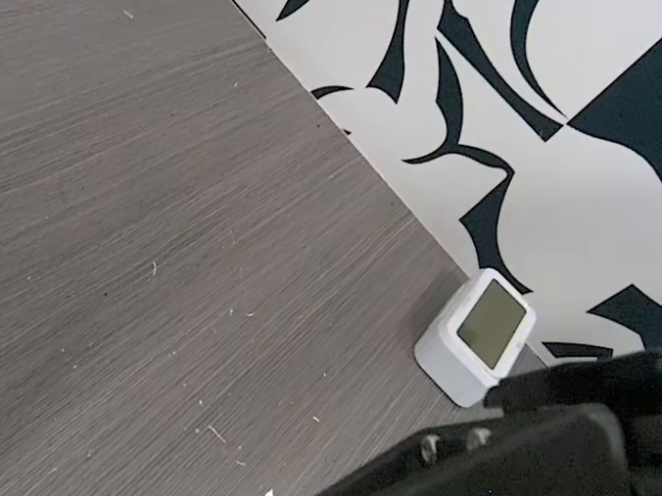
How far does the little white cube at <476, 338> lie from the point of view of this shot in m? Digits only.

0.636

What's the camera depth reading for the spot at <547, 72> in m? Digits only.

0.719

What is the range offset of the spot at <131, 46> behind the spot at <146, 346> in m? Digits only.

0.176

